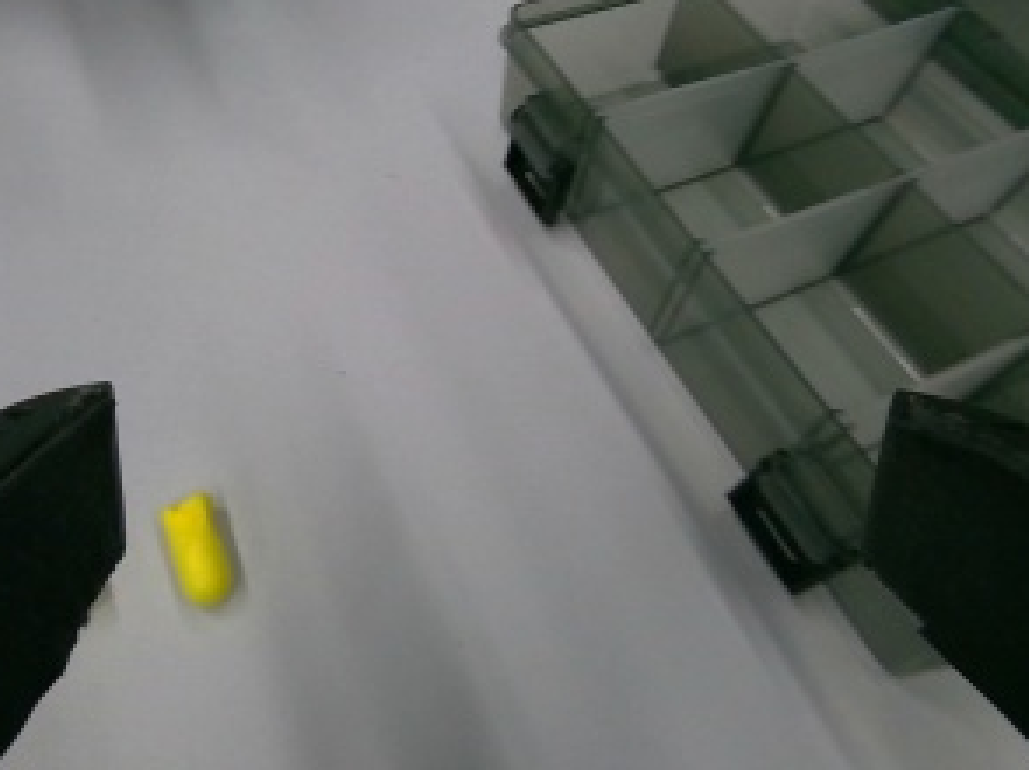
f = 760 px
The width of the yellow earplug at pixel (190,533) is 0.5 inches.
